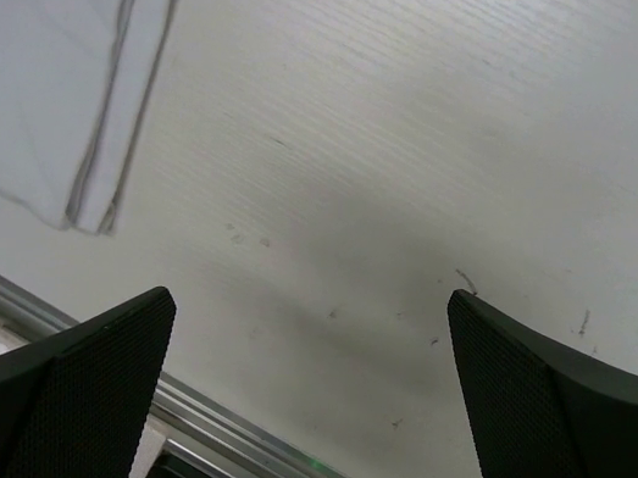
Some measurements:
Looking at this photo, what's the depth of the surface at (393, 93)?
[a] 9.8 cm [b] 4.5 cm [c] 2.1 cm [d] 21.2 cm
Answer: d
Any idea how far the surface at (320, 229) is from the surface at (393, 93)?
[a] 7.3 cm [b] 15.6 cm
Answer: a
How far are the surface at (459, 354) and the surface at (398, 382) from each other?
[a] 6.4 cm [b] 12.2 cm
Answer: b
Next: the surface at (320, 229) or the surface at (459, 354), which is closer to the camera?
[a] the surface at (320, 229) [b] the surface at (459, 354)
Answer: b
